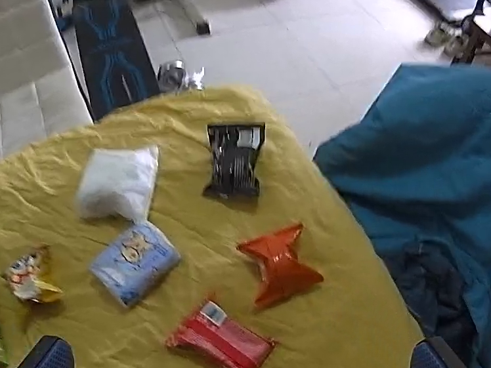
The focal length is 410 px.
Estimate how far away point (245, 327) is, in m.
0.448
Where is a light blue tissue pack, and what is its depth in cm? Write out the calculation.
Position in the image: (134, 267)
Endpoints: (106, 289), (164, 235)
Size in pixels = sqrt((164 - 106)**2 + (289 - 235)**2) = 79 px
Physical size ~ 9.4 cm
Depth = focal length * physical size / size in pixels = 410 * 9.4 / 79 = 48.8 cm
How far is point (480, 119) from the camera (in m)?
0.547
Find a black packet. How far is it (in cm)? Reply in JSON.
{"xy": [235, 161], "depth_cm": 52.4}
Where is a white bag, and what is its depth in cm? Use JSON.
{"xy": [118, 182], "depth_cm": 48.6}
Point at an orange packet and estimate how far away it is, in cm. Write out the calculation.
Position in the image: (278, 271)
Endpoints: (268, 233), (291, 297)
Size in pixels = sqrt((291 - 268)**2 + (297 - 233)**2) = 68 px
Physical size ~ 7.8 cm
Depth = focal length * physical size / size in pixels = 410 * 7.8 / 68 = 47.0 cm
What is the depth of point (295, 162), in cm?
55.2
